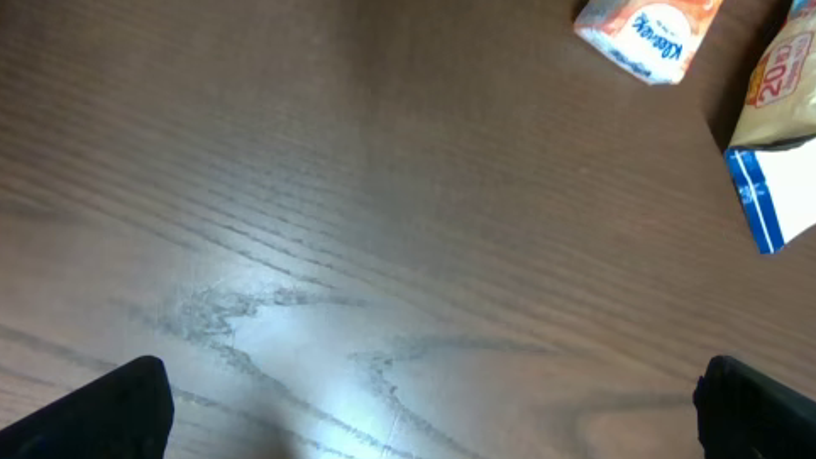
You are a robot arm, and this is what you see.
On the wrist camera, does the arm need to shift up or down to be pointed dead at the orange pack near (656,0)?
A. up B. down
A
Tell me the sideways offset of the orange pack near (656,0) relative to the end effector.
A. left by 10cm B. right by 10cm
B
Please tell me the depth of the orange pack near (656,0) as seen from the camera.
A. 14cm B. 24cm
B
